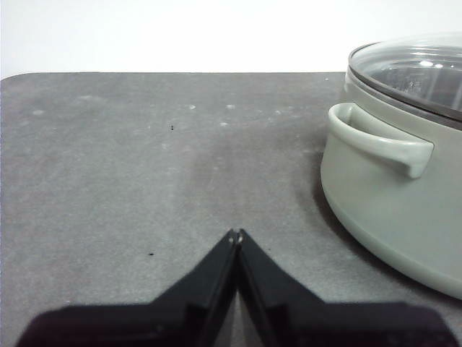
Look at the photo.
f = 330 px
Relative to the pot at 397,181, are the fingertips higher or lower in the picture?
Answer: In the picture, the fingertips appear lower than the pot at 397,181.
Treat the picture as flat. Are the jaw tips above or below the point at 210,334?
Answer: In the picture, the jaw tips are above the point at 210,334.
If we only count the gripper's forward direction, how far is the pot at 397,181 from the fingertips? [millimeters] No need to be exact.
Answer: Around 86 millimetres to go.
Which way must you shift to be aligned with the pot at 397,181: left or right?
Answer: The pot at 397,181? right.
